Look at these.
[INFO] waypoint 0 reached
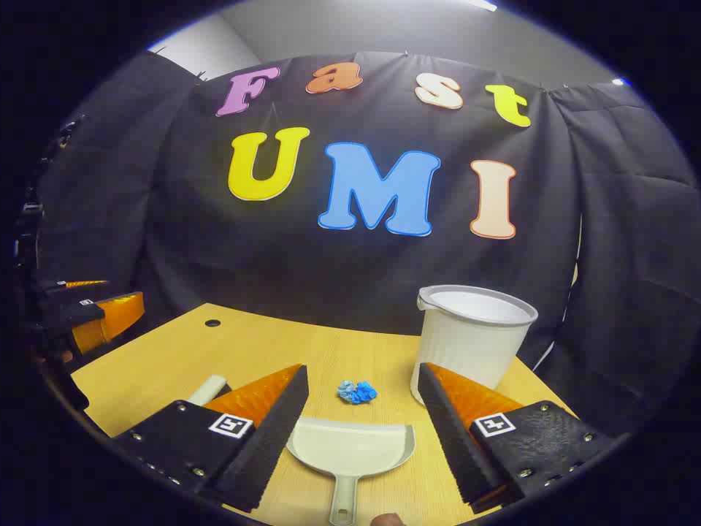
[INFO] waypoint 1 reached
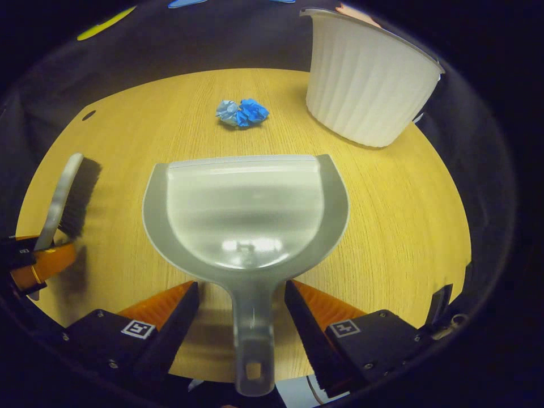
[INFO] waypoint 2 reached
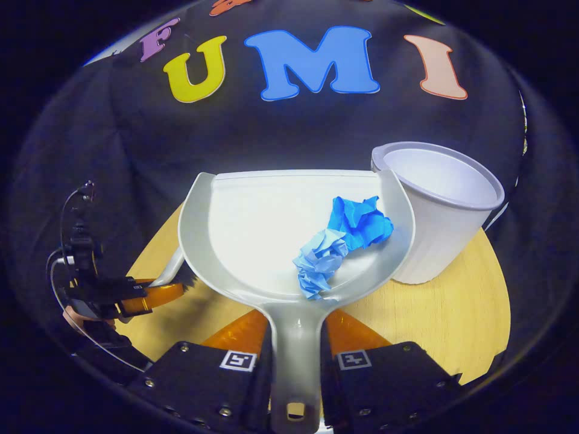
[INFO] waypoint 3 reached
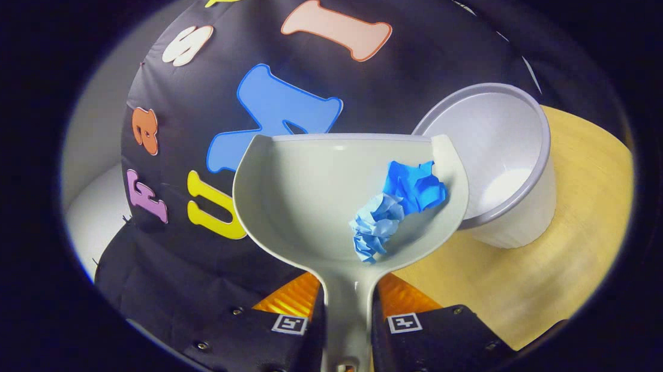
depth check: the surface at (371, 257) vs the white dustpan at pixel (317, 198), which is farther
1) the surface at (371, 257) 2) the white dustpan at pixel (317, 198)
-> 2
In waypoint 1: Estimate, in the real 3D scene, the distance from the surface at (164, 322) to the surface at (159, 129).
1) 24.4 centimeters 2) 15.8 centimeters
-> 1
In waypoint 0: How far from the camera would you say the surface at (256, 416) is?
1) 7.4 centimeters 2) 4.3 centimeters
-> 1
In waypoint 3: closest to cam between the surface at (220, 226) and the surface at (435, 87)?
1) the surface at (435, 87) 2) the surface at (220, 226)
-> 1
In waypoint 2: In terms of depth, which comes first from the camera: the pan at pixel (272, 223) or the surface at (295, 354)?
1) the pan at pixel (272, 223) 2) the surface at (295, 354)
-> 2
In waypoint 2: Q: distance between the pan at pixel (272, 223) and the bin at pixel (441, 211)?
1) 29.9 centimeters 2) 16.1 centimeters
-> 2
